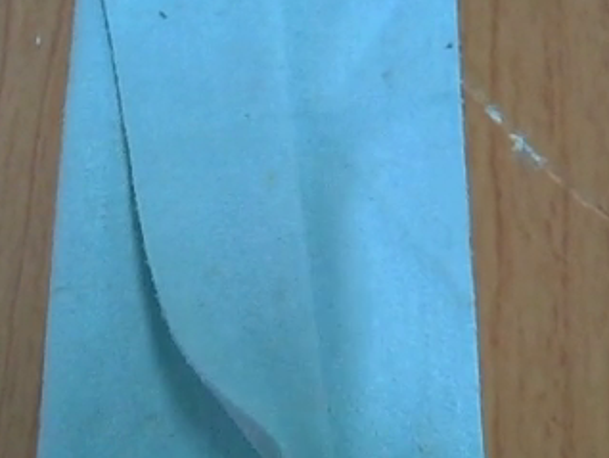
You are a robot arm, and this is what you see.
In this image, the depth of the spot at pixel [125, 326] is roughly 12.2 centimeters.
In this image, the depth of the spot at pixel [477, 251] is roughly 10.7 centimeters.
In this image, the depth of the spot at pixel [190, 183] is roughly 12.5 centimeters.
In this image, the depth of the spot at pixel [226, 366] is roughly 11.2 centimeters.
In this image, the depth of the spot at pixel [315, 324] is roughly 11.0 centimeters.
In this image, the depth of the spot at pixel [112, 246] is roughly 12.7 centimeters.
